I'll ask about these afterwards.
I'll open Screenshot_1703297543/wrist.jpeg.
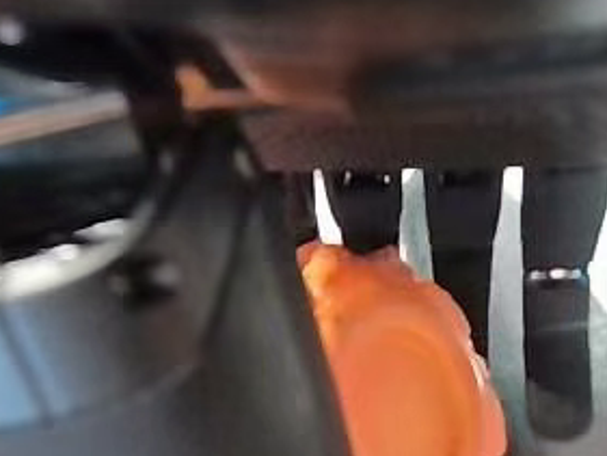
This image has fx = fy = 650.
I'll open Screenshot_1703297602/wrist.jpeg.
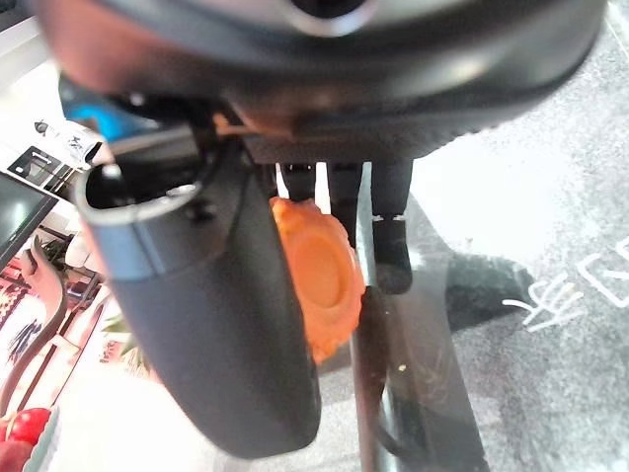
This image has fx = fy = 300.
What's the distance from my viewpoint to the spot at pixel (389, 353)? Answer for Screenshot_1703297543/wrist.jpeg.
9.3 centimeters
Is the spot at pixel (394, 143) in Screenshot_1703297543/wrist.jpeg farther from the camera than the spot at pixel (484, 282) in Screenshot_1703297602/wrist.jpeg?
Nope
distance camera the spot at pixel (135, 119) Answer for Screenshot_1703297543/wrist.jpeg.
5.7 centimeters
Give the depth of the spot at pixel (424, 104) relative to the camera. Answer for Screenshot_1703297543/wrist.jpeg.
6.0 centimeters
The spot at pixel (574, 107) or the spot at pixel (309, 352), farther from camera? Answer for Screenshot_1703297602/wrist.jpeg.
The spot at pixel (574, 107)
